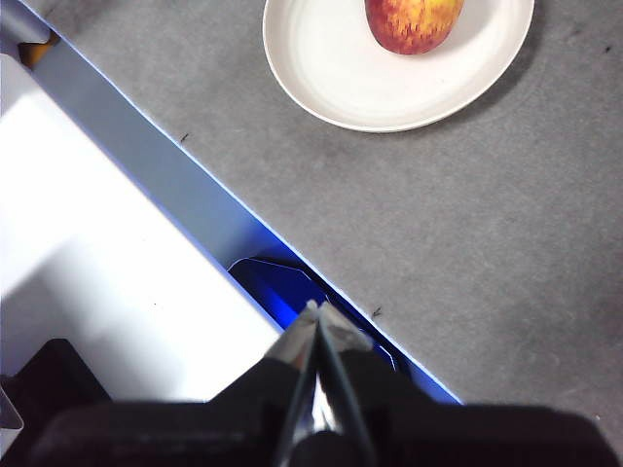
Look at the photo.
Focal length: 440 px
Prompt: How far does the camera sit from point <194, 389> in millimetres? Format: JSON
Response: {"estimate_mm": 335}

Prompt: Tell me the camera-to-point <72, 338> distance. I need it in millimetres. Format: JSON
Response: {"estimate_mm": 368}

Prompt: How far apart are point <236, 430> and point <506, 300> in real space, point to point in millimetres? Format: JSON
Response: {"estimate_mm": 276}

